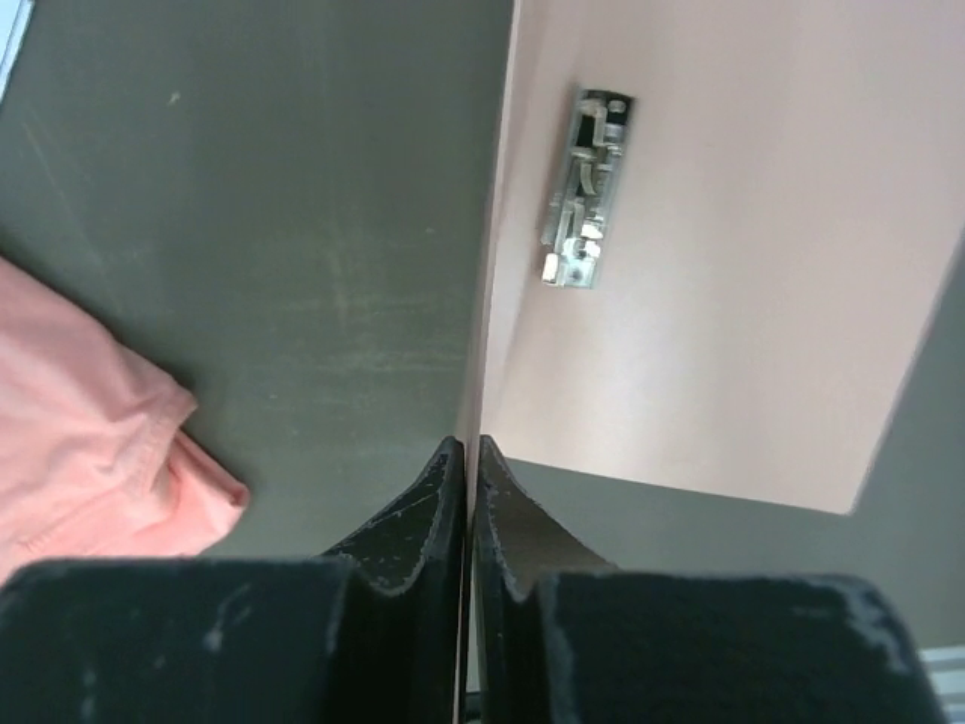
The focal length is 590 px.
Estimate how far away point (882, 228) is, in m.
0.325
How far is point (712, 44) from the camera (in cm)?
29.4
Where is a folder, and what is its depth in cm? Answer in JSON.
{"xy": [709, 302], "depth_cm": 33.0}
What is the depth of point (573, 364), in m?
0.335
